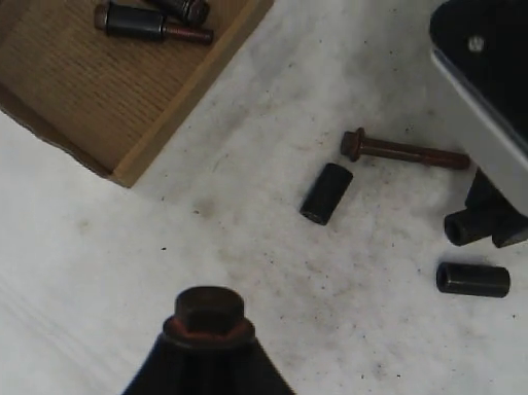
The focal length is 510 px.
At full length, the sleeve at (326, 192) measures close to 3.6 centimeters.
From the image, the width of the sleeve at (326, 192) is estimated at 1.8 centimeters.
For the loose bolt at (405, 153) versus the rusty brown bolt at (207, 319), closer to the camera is the rusty brown bolt.
